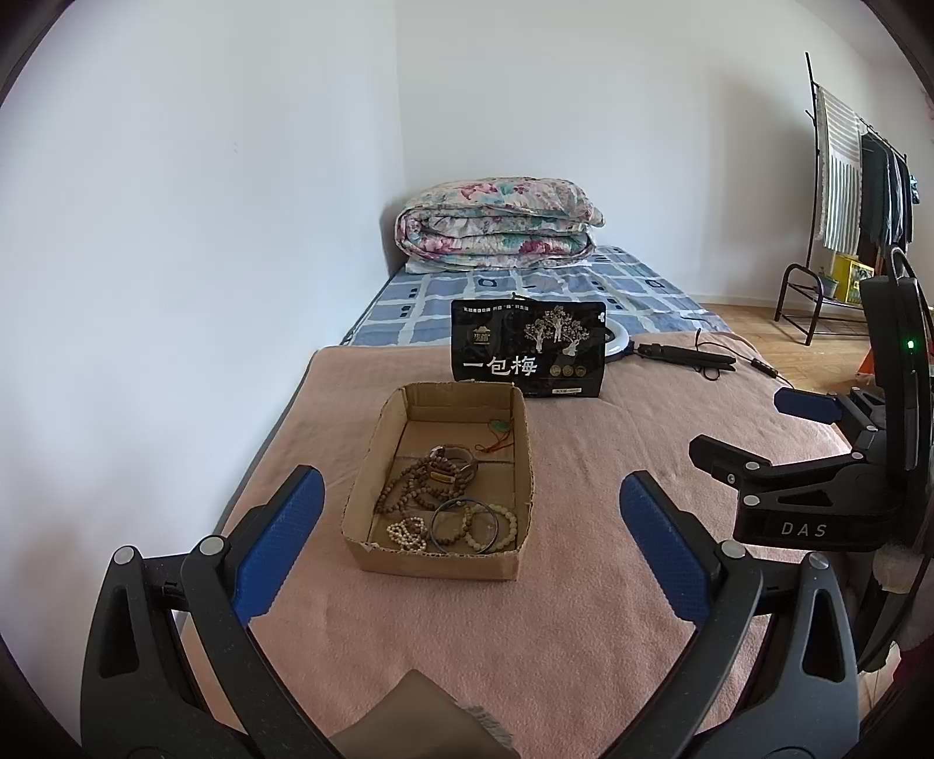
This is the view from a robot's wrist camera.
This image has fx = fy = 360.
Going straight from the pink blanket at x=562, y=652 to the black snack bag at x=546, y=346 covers 0.413 metres.
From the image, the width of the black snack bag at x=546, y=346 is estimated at 0.147 metres.
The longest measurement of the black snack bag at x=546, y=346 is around 0.233 metres.
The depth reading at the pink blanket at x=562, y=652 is 0.229 metres.
